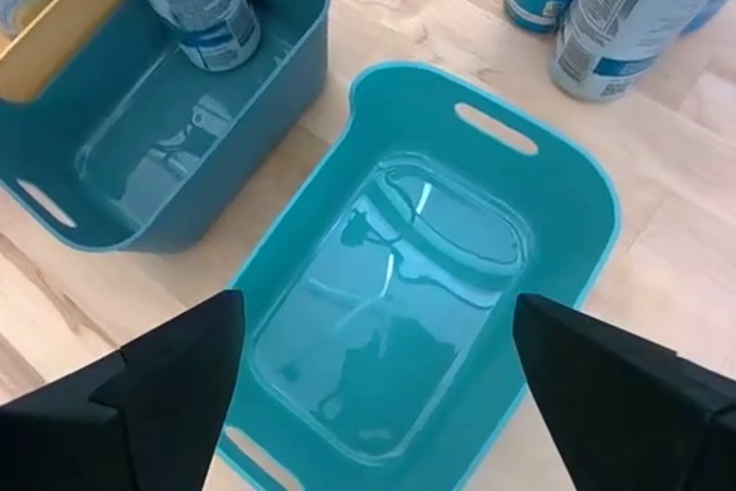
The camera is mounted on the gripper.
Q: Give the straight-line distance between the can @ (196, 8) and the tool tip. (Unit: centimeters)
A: 23.4 centimeters
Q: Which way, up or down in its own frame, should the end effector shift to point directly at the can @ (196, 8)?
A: up
